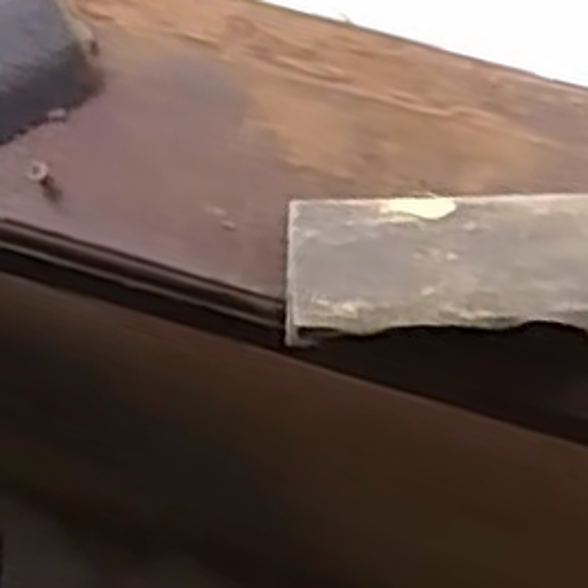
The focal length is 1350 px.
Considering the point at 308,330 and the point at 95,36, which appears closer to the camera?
the point at 308,330

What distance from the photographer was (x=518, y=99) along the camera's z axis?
1.709 ft

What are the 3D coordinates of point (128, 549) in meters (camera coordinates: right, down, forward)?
(-0.160, 0.246, 1.299)

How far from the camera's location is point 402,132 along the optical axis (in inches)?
20.14

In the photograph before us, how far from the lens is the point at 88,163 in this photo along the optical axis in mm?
511

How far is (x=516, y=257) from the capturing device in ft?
1.560

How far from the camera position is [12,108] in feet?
1.684

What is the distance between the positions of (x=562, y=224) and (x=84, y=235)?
17.6 cm

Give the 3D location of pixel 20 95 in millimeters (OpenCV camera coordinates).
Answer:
(-104, -76, 514)

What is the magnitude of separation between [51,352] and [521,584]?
14.66 inches

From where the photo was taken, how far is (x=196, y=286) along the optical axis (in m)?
0.501

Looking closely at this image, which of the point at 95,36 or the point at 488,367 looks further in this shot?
the point at 95,36

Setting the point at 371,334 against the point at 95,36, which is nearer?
the point at 371,334

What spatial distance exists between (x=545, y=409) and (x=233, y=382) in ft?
1.544

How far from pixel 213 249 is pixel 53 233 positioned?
2.44 inches

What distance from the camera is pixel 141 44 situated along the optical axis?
53.3cm

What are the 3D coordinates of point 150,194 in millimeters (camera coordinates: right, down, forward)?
(-54, -38, 507)

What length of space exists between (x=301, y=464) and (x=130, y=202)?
49.3 centimetres

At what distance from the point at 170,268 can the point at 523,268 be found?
13.0 centimetres

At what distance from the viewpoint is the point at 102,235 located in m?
0.507

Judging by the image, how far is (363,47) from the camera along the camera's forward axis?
1.751 feet
